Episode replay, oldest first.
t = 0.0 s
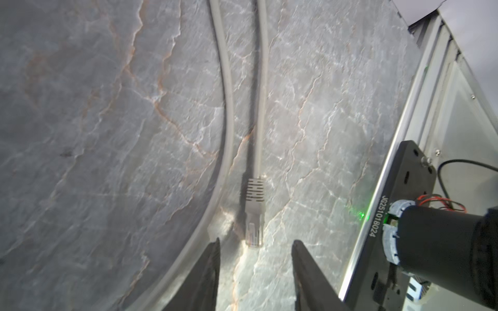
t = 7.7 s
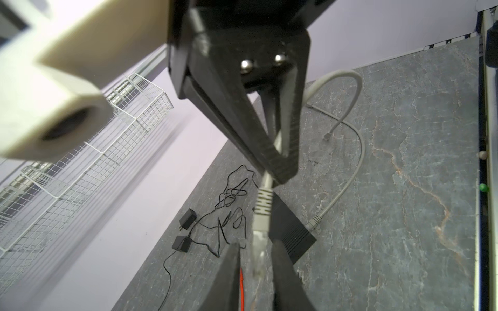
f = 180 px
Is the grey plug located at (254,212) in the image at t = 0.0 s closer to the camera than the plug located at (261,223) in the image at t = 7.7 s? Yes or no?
No.

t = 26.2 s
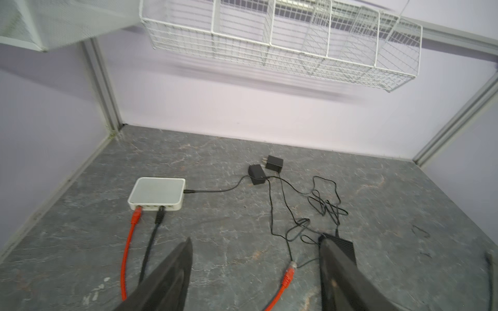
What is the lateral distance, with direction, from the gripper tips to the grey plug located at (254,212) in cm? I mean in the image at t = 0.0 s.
Right by 0.3 centimetres.

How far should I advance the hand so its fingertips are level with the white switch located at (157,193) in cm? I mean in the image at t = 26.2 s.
24.9 centimetres.

